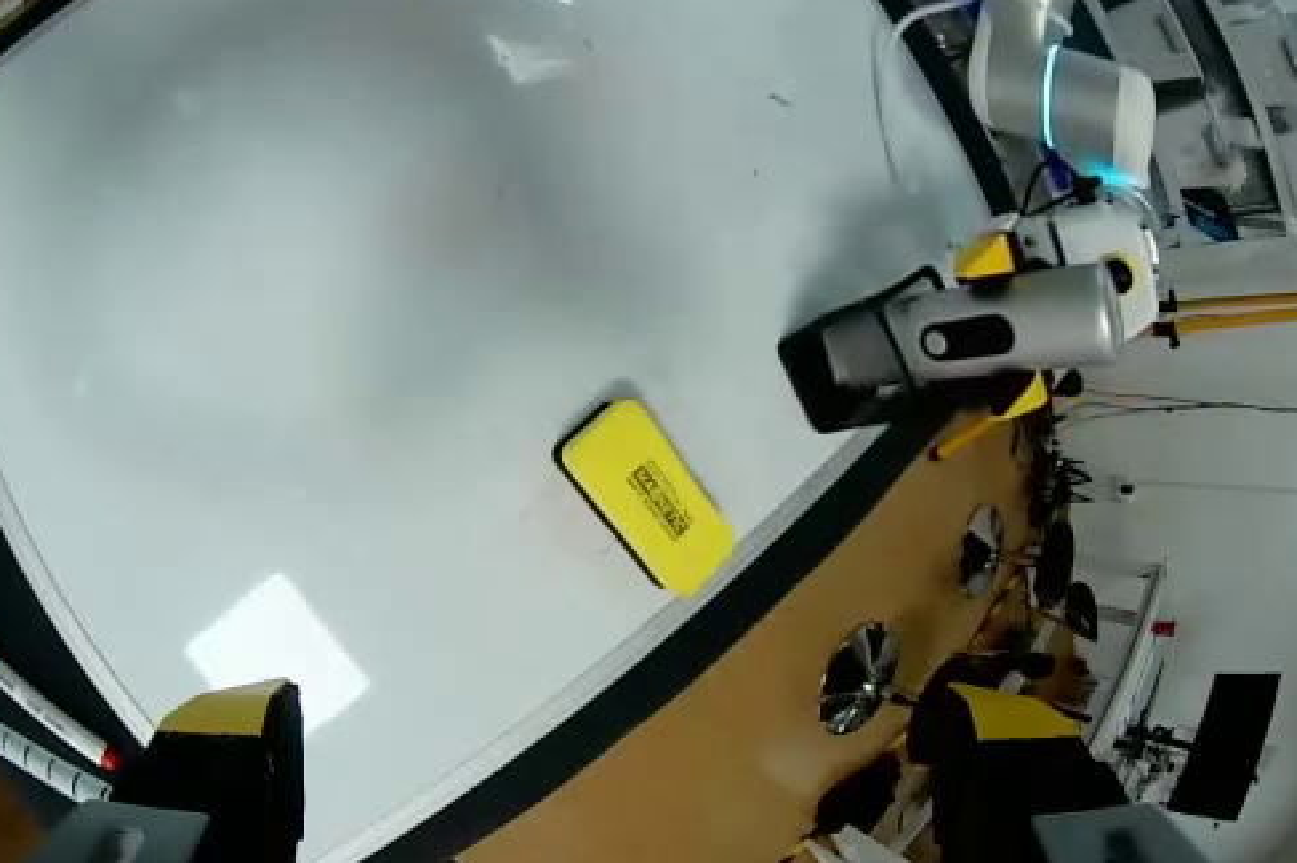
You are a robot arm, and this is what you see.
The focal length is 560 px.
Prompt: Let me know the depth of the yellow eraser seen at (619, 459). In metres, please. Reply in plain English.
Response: The range from the camera to the yellow eraser seen at (619, 459) is 0.285 metres.

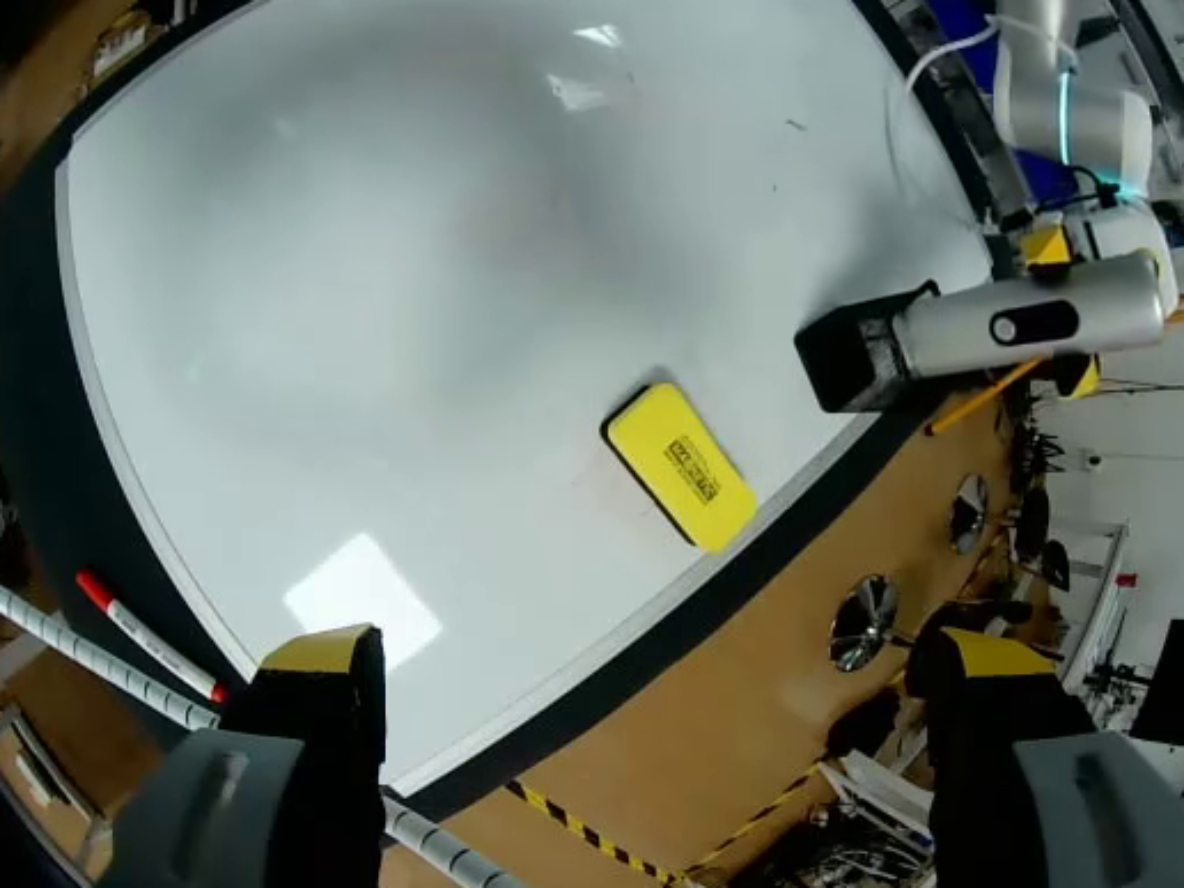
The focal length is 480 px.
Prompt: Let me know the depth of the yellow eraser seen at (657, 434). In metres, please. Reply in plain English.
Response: The range from the camera to the yellow eraser seen at (657, 434) is 0.285 metres.

